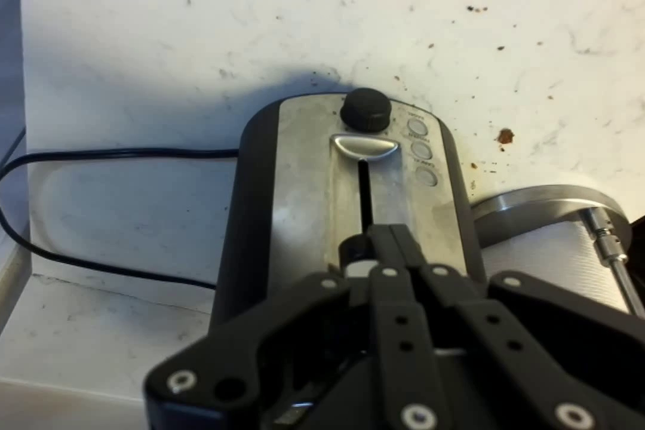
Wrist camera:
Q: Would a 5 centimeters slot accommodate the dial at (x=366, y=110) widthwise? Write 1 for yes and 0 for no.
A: 1
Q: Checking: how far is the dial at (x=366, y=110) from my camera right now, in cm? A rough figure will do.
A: about 23 centimeters
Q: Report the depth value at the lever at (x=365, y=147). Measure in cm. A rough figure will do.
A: about 23 centimeters
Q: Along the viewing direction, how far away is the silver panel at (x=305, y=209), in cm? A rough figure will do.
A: about 20 centimeters
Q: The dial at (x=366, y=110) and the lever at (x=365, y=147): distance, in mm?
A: about 20 millimeters
